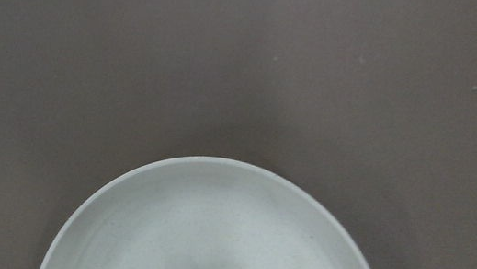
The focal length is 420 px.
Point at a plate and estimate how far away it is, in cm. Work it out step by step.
Position in the image: (221, 222)
Endpoints: (57, 235), (348, 235)
Size in the image = 348 - 57 = 291 px
Real size ~ 16.2 cm
Depth = focal length * real size / size in the image = 420 * 16.2 / 291 = 23.4 cm
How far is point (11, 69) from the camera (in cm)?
29.1
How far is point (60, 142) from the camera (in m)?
0.280
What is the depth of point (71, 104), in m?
0.283
